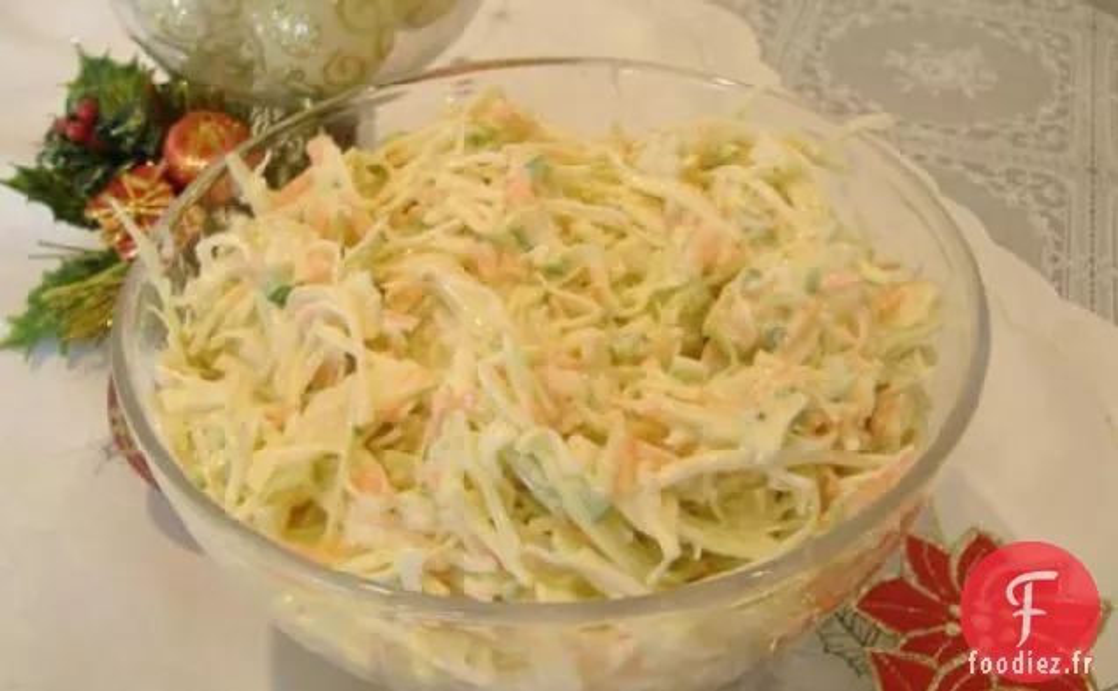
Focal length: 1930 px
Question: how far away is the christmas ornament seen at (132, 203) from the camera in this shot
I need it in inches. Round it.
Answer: 26

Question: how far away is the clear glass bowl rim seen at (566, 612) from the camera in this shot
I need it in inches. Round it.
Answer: 18

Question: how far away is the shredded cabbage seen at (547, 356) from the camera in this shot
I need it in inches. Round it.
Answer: 21

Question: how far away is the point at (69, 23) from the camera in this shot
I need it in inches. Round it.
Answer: 32

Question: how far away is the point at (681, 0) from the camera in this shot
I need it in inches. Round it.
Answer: 33

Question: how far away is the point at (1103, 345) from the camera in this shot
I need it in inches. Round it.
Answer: 26

